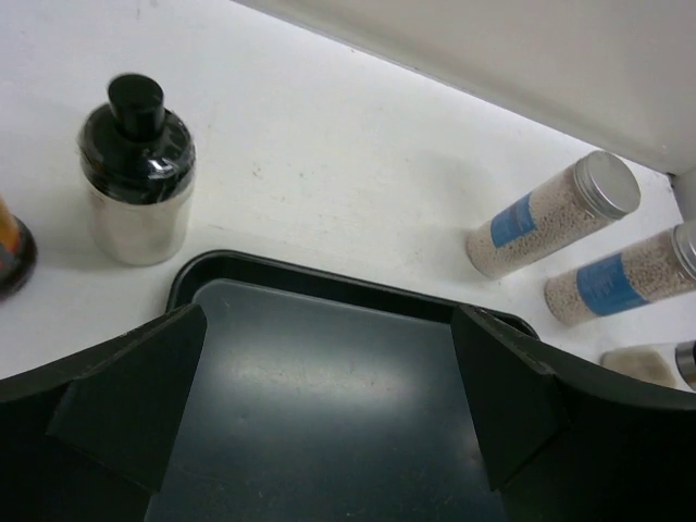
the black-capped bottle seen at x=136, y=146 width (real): 2.2 in.
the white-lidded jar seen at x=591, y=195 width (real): 2.2 in.
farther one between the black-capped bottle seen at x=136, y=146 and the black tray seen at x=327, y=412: The black tray.
